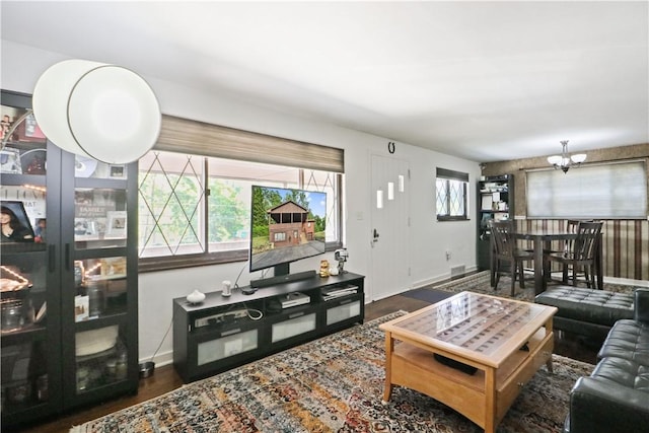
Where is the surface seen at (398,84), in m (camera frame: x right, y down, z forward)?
(0.61, -1.09, 2.49)

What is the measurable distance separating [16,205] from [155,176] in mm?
885

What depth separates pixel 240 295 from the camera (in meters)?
2.48

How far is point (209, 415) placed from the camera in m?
1.76

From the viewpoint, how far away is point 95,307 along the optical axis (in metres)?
1.95

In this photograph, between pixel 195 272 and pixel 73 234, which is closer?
pixel 73 234

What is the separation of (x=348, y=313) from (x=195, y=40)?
2.63 meters

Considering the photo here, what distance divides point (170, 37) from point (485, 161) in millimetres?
6210

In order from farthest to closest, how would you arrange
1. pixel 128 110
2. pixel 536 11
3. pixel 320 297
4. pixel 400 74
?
1. pixel 320 297
2. pixel 400 74
3. pixel 536 11
4. pixel 128 110

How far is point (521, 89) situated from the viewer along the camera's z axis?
2.61 meters

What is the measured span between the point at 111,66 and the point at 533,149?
5853mm

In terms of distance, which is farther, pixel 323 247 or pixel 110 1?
pixel 323 247

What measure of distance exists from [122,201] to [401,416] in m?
2.22

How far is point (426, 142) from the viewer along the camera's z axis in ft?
15.0

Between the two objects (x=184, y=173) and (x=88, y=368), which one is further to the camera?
(x=184, y=173)

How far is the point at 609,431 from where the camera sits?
105 cm

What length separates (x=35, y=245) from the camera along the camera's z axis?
1.74 metres

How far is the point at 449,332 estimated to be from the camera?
1.87m

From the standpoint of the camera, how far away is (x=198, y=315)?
2170 mm

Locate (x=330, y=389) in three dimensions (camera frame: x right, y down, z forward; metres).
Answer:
(0.04, 1.15, 2.00)

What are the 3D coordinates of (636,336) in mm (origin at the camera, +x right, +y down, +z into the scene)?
(1998, 767, 1922)

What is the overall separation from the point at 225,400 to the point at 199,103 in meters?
2.27

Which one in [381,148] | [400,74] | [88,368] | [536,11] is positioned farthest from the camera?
[381,148]
